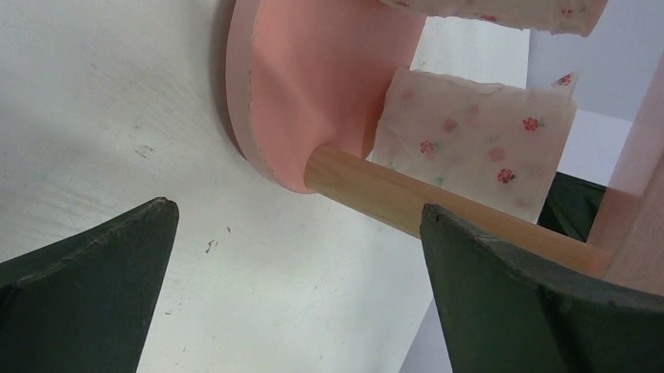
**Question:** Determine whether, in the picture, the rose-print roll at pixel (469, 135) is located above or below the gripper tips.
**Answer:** above

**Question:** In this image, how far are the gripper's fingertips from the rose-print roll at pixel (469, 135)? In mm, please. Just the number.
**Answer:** 162

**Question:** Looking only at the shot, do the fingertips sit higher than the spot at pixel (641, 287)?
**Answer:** yes

